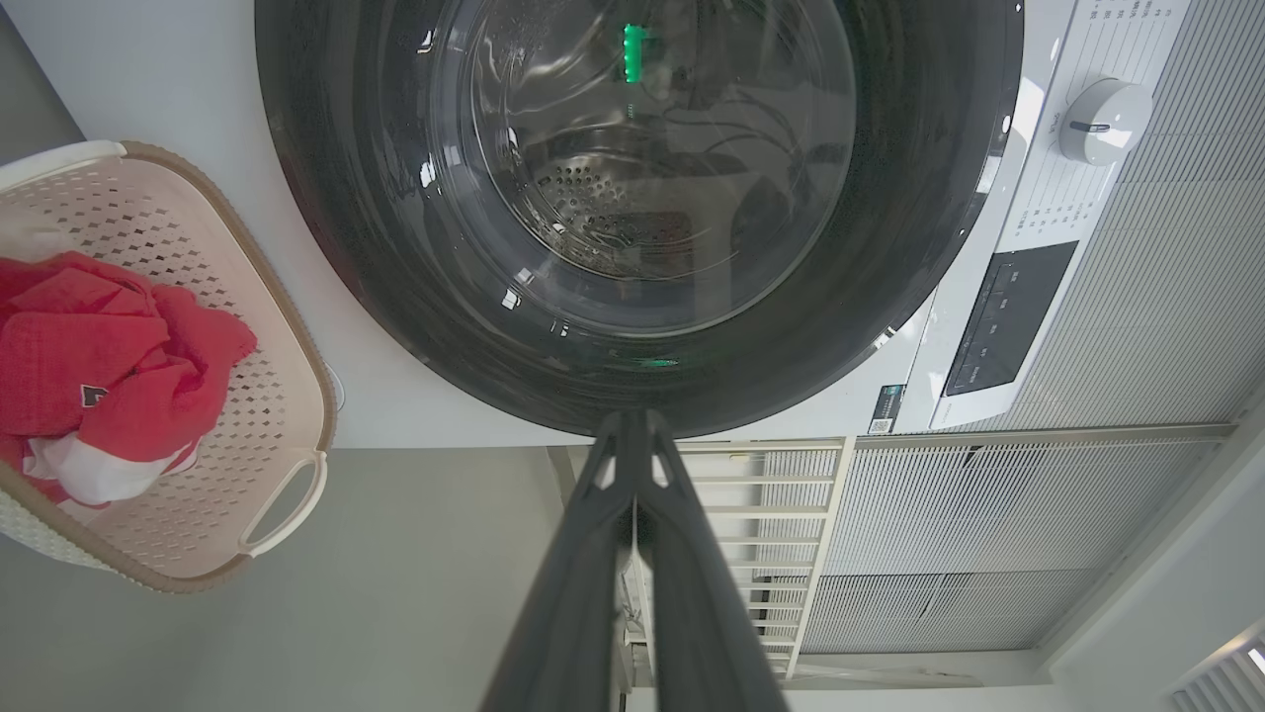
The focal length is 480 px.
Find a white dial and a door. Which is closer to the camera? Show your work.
White dial: pixel (1106, 119), depth ≈ 35.8 cm
Door: pixel (633, 198), depth ≈ 42.0 cm
Compare the depths: 35.8 < 42.0
Closer: white dial
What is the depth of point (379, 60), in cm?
30.3
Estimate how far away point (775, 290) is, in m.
0.412
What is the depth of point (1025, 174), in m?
0.391
